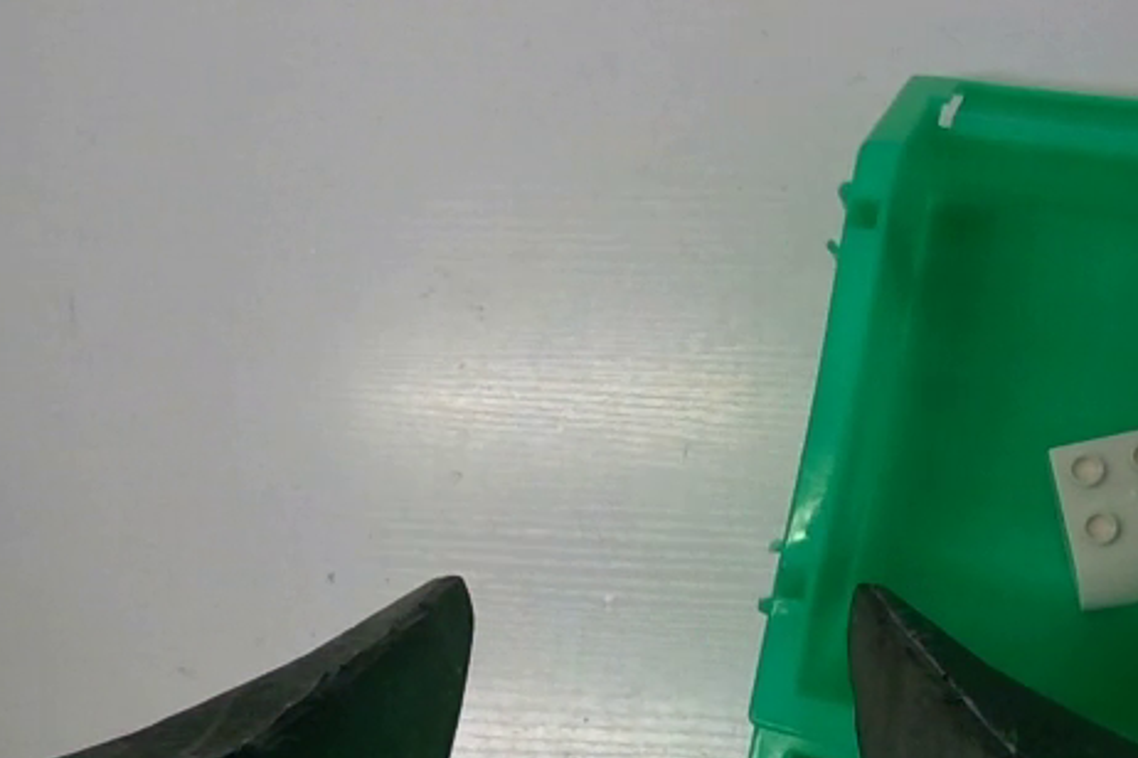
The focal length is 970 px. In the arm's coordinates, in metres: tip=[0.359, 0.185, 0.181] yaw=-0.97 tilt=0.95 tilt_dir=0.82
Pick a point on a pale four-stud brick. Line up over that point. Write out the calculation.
Pale four-stud brick: at (1121, 520)
Where the gripper would land: (772, 577)
Error right in the picture ~ 0.082 m
Error up in the picture ~ 0.014 m
Picture right, in the arm's axes = (cos(yaw), sin(yaw)) = (cos(-0.97), sin(-0.97)) = (0.565, -0.825)
Picture up, in the arm's axes = (-sin(yaw), cos(yaw)) = (0.825, 0.565)
Move = error right * picture right + error up * picture up = 0.082 * (0.565, -0.825) + 0.014 * (0.825, 0.565) = (0.058, -0.060) m
Target = tip + move = (0.359, 0.185) + (0.058, -0.060) = (0.417, 0.125) m
Distance to move = sqrt(0.058**2 + (-0.060)**2) = 0.083 m
Lined up already (within 0.02 m)? 0.083 >= 0.02, so no
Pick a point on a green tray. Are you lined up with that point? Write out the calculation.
Green tray: at (991, 242)
Where the gripper would land: (772, 577)
Error right in the picture ~ 0.050 m
Error up in the picture ~ 0.097 m
Picture right, in the arm's axes = (cos(yaw), sin(yaw)) = (cos(-0.97), sin(-0.97)) = (0.565, -0.825)
Picture up, in the arm's axes = (-sin(yaw), cos(yaw)) = (0.825, 0.565)
Move = error right * picture right + error up * picture up = 0.050 * (0.565, -0.825) + 0.097 * (0.825, 0.565) = (0.108, 0.014) m
Target = tip + move = (0.359, 0.185) + (0.108, 0.014) = (0.467, 0.199) m
Distance to move = sqrt(0.108**2 + 0.014**2) = 0.109 m
Lined up (within 0.02 m)? 0.109 >= 0.02, so no
